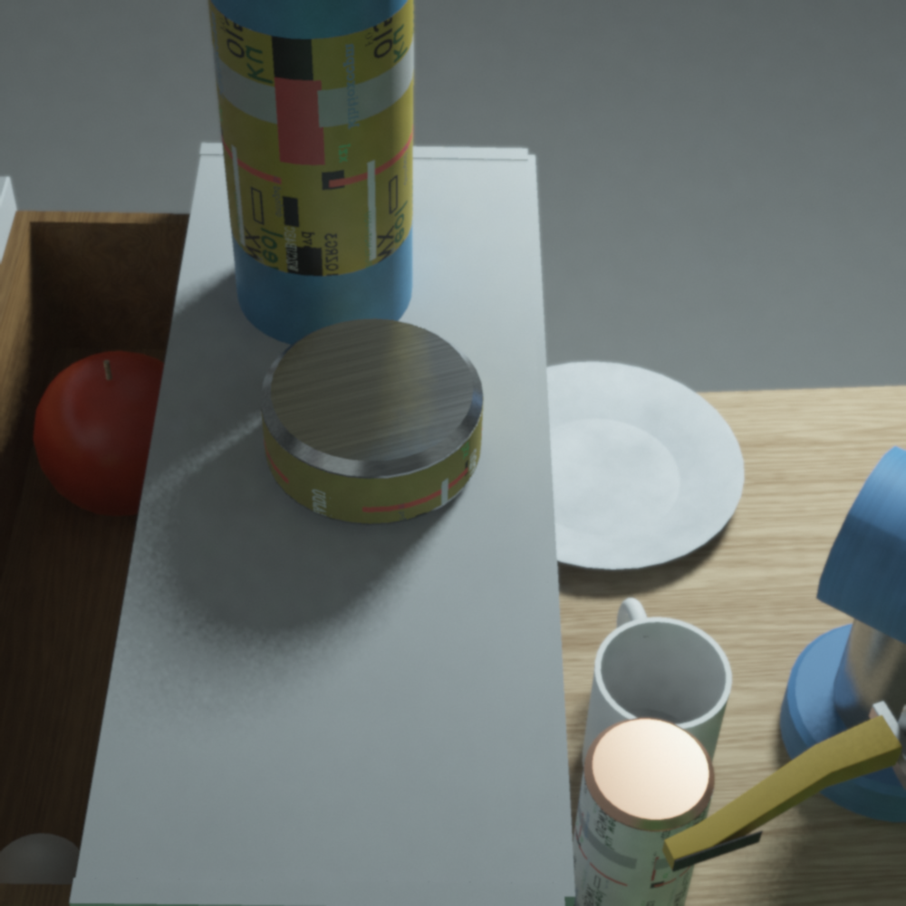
Input: How much greater is the camera distance to the plate at (636,466) than to the can at (638,812) in millimetres? Just the number.
Output: 319
Input: What is the Euclidean distance between the surface at (14,322) and the can at (638,812) in millimetres? Just the number.
Output: 382
Input: Could you estimate how much farther the surface at (855,307) is from the camera than the surface at (441,351) in millimetres? Just the number.
Output: 1556
Input: What's the distance from my viewpoint to the surface at (409,477) in millimetres? Just the number.
Output: 606
Input: depth from camera for the surface at (514,372)
[millimetres] Just the number.
Output: 685
Input: Could you figure out which of the surface at (14,322) and the surface at (778,603) is farther away?
Output: surface at (778,603)
Input: Please tell me the depth of the surface at (371,813) as seen from the camera. [millimetres] Just the number.
Output: 542
